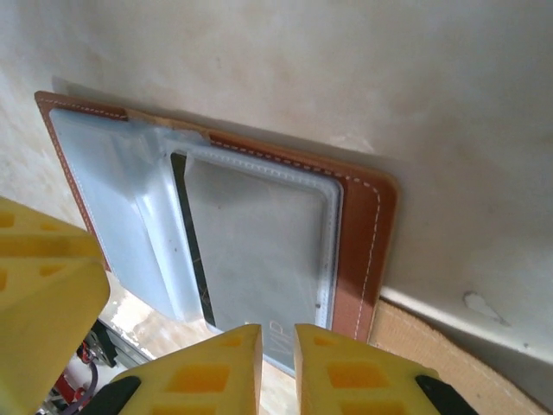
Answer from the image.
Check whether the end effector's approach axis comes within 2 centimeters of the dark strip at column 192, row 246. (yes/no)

no

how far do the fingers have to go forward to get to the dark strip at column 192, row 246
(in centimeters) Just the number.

4.1

